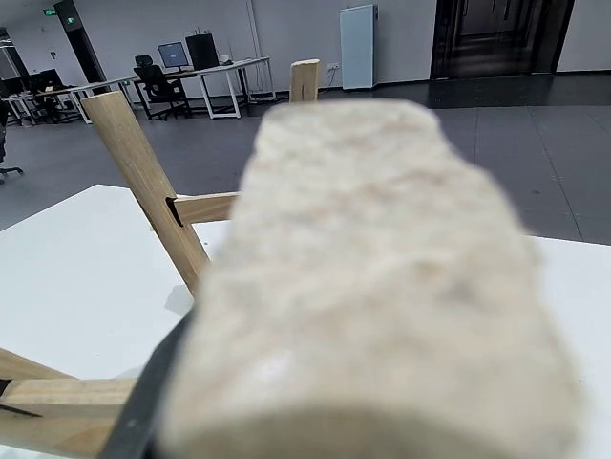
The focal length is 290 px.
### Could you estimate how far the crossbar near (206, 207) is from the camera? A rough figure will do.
Along the camera's viewing axis, the crossbar near (206, 207) is 22 cm out.

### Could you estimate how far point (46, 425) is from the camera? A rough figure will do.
Along the camera's viewing axis, point (46, 425) is 15 cm out.

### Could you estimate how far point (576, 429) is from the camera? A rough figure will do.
Along the camera's viewing axis, point (576, 429) is 19 cm out.

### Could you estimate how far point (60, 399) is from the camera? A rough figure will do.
Along the camera's viewing axis, point (60, 399) is 13 cm out.

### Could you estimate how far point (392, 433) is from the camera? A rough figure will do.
Along the camera's viewing axis, point (392, 433) is 5 cm out.

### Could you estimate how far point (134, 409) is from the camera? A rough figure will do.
Along the camera's viewing axis, point (134, 409) is 6 cm out.

